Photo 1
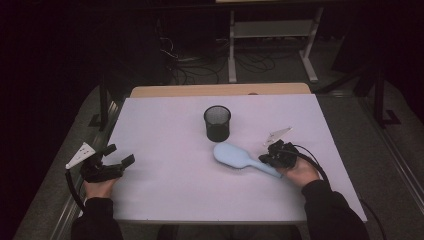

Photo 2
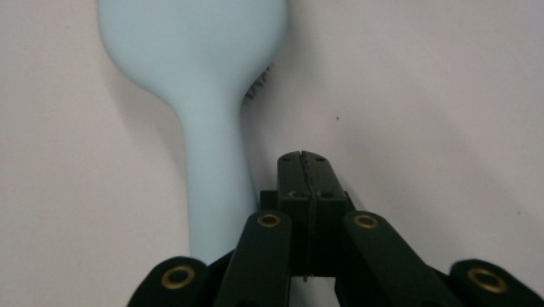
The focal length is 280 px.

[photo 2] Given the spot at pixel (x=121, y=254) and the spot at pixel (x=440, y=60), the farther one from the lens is the spot at pixel (x=440, y=60).
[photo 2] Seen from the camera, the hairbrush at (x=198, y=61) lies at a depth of 10.1 centimeters.
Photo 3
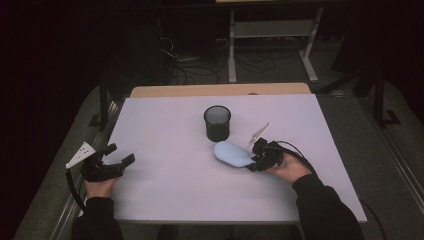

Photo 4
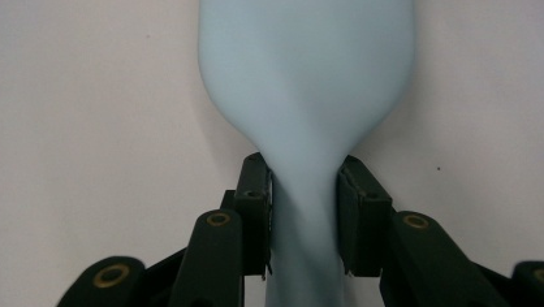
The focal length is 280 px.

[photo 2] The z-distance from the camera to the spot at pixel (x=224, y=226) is 8.6 centimeters.
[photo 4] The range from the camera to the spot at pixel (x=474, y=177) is 11.5 centimeters.
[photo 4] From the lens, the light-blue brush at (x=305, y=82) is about 8.3 centimeters away.
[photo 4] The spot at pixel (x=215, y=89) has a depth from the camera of 8.4 centimeters.
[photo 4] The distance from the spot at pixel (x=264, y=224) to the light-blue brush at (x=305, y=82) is 4.2 centimeters.
